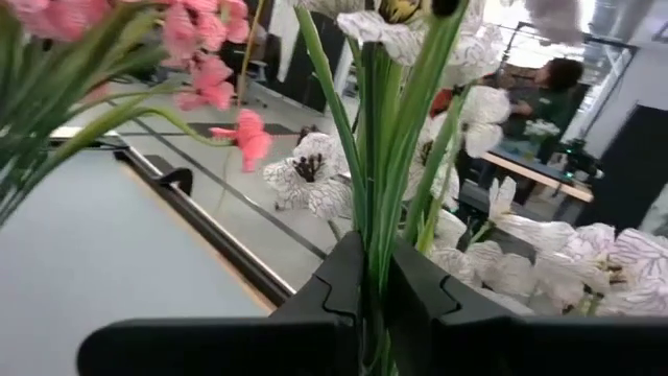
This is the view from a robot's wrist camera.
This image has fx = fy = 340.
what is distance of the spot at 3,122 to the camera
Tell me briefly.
7.4 inches from the camera.
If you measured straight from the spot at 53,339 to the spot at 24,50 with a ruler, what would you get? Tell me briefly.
approx 11.0 inches
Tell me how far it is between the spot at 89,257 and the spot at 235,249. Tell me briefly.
7.5 inches
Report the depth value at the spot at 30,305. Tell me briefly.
Somewhere near 13.6 inches.
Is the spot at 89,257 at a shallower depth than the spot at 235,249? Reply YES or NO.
YES
